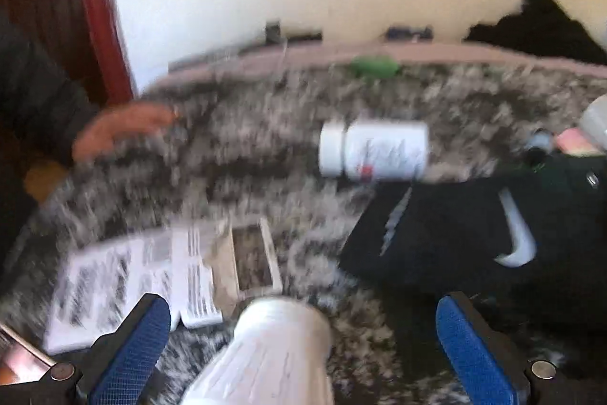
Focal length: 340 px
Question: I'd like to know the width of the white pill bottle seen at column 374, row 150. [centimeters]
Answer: About 4.5 centimeters

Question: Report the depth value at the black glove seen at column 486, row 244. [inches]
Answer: About 6.4 inches

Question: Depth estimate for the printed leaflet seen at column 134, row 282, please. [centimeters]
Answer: About 17.9 centimeters

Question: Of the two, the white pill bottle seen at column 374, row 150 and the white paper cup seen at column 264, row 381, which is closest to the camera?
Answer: The white paper cup

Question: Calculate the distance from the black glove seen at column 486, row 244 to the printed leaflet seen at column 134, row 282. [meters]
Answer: About 0.204 meters

